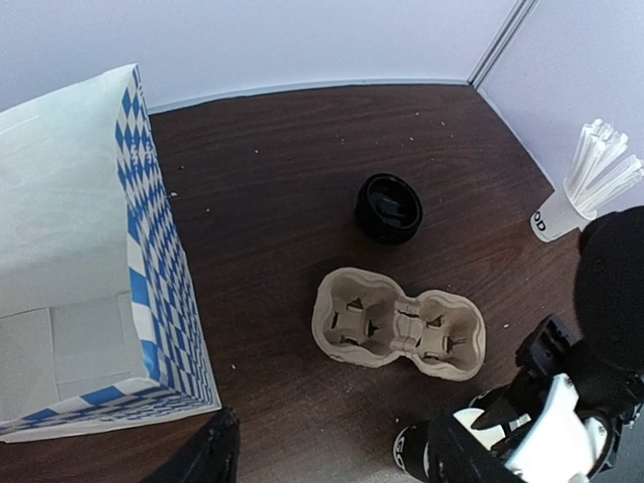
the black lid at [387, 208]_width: 0.09 meters.
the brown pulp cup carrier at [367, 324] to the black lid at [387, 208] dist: 0.16 meters.
